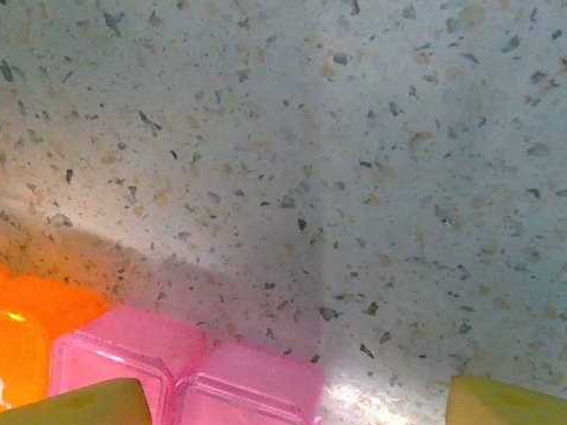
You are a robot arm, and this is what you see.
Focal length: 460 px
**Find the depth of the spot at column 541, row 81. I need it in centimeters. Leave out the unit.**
8.6

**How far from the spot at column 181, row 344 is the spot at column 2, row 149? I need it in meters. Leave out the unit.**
0.069

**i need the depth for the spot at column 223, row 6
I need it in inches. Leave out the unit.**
3.9

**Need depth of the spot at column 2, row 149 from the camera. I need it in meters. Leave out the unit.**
0.118

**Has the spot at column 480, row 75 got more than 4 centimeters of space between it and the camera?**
Yes

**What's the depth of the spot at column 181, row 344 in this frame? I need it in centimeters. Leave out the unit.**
10.1

